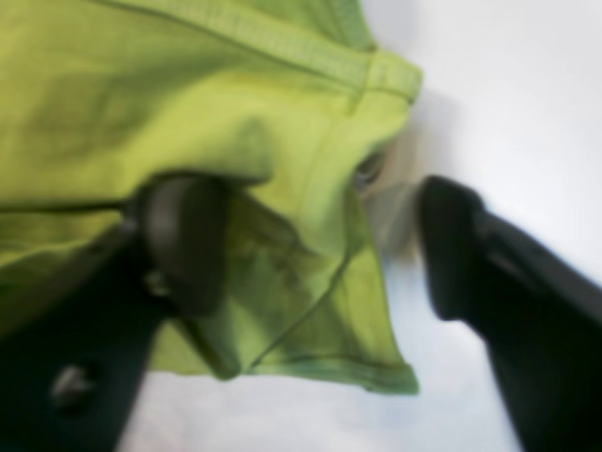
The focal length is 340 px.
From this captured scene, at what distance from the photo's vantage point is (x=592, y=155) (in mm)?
110

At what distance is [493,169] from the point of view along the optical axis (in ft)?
0.383

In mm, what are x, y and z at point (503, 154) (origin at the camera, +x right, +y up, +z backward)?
(70, 25, -115)

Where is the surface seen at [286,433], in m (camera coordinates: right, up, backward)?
(-0.007, -0.102, -0.169)

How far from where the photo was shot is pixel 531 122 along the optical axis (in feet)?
0.361

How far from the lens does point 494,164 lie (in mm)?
116

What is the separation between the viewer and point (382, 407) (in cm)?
15.6

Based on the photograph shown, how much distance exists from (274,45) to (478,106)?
0.230 feet

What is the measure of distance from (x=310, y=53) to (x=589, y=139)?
3.81 inches

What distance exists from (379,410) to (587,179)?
127 mm

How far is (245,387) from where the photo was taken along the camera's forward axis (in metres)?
0.164

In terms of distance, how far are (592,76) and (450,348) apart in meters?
0.110

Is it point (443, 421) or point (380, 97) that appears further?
point (443, 421)

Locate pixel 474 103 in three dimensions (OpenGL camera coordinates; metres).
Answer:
(0.059, 0.041, -0.112)

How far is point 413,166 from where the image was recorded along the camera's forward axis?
0.400ft

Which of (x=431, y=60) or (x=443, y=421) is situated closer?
(x=431, y=60)

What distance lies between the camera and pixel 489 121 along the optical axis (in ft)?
0.370

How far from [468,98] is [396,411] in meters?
0.136

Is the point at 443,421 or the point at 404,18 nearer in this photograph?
the point at 404,18

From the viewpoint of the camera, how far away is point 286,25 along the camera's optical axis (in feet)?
0.293
